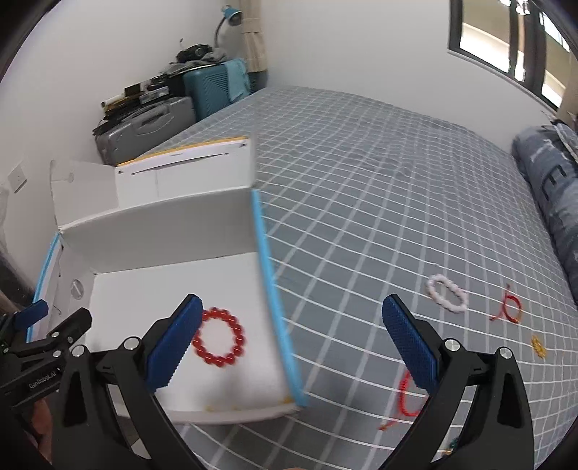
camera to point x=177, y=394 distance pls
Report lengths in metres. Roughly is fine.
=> 0.19 metres
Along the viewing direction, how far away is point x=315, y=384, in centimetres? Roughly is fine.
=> 21 centimetres
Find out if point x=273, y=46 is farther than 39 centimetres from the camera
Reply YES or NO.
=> YES
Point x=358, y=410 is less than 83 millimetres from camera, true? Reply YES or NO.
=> NO
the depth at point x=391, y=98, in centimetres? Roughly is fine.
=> 88 centimetres
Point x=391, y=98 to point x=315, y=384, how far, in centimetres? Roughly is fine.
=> 117 centimetres
